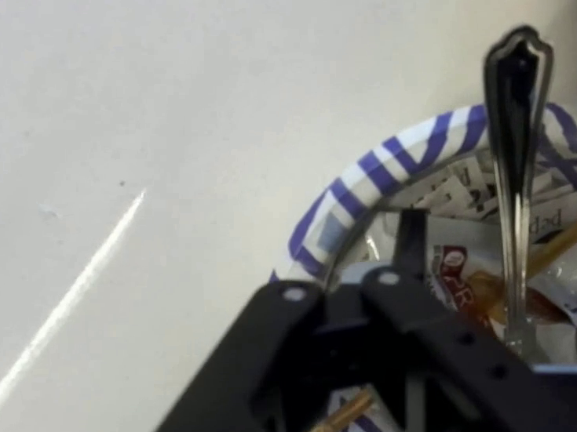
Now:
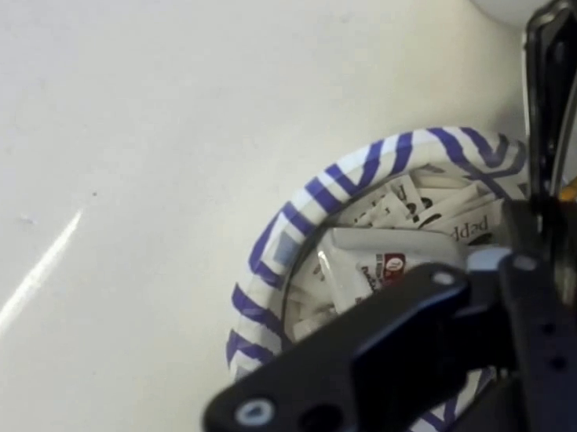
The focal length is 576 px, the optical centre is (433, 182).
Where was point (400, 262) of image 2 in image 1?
[461, 256]
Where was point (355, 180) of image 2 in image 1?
[416, 157]
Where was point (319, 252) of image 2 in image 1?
[367, 240]
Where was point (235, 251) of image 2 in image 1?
[275, 234]
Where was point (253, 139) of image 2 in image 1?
[299, 108]
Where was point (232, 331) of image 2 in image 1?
hidden
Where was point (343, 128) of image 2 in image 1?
[400, 98]
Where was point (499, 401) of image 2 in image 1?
on the gripper
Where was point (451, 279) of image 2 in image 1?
on the gripper
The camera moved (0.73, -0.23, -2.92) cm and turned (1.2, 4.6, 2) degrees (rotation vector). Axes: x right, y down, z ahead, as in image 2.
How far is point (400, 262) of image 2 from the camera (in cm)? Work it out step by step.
Match in image 1: (461, 256)
Lens distortion: small
Without the rotation = (461, 256) rotated by (-1.2, -4.6, -2) degrees = (418, 268)
Disparity in x = 418 − 400 = 18 px
Pixels from centre = 418 − 433 = -15 px
Depth = (focal length × move right − pixels from centre × move ahead) ÷ disparity = (576 × 0.73 − (-15) × (-2.92)) ÷ 18 = (420.48 − 43.8) ÷ 18 = 376.68 ÷ 18 = 20.9 cm
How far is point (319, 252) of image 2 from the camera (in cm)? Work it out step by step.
Match in image 1: (367, 240)
Lens distortion: small
Without the rotation = (367, 240) rotated by (-1.2, -4.6, -2) degrees = (322, 256)
Disparity in y = 256 − 252 = 4 px, too small to triangulate
Estimated depth ≈ 20.6 cm
